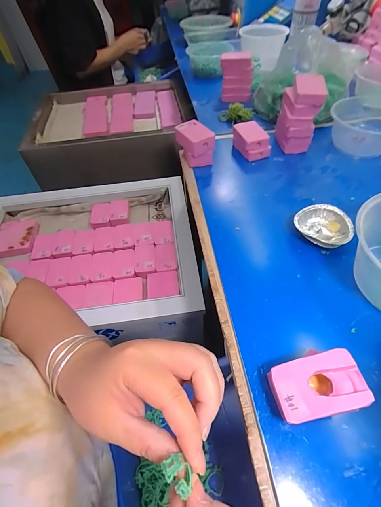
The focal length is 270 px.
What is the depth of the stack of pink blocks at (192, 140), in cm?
49.1
